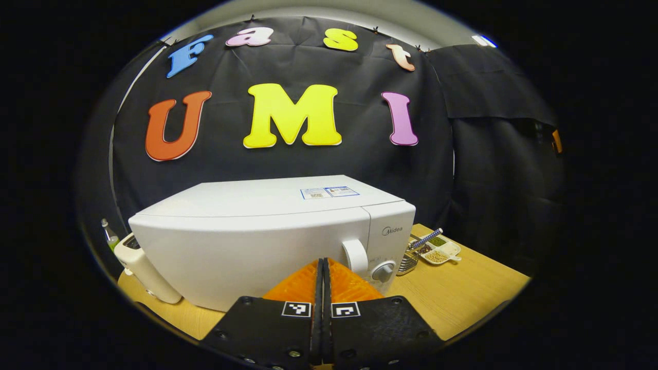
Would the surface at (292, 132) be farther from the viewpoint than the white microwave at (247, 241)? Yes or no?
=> yes
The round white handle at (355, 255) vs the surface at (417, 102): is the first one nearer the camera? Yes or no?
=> yes
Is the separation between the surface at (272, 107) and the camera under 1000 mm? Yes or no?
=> yes
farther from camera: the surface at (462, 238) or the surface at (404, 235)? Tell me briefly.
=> That would be the surface at (462, 238).
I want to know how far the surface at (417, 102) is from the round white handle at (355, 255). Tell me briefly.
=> approx 815 mm
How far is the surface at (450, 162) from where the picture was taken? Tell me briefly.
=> 700 mm from the camera.
